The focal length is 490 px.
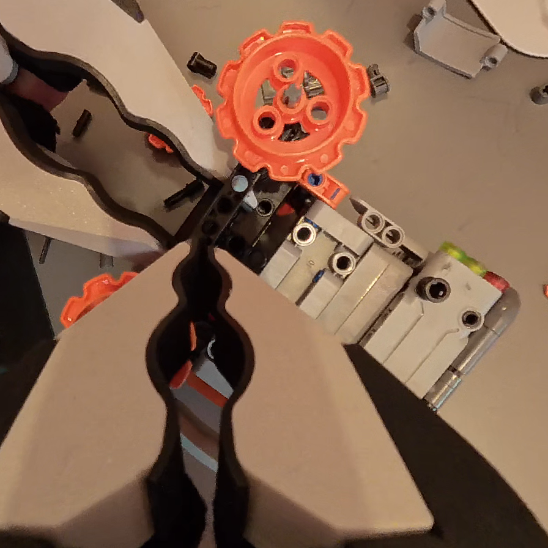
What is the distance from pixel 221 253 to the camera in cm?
12.5

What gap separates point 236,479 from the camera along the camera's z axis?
6.9 centimetres

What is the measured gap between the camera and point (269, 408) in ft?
0.264

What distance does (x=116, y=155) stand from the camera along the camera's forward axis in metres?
0.278

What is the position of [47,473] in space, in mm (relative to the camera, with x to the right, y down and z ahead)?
(-33, 29, 64)

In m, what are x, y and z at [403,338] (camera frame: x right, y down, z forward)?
(0.038, 0.021, 0.161)

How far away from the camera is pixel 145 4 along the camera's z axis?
0.293 metres

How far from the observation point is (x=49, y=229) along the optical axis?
0.143 m

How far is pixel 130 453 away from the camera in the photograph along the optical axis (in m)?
0.069

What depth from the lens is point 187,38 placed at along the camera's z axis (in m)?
0.289

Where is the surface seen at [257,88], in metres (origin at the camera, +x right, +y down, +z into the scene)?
(-0.006, -0.048, 0.134)

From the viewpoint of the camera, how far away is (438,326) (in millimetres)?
161
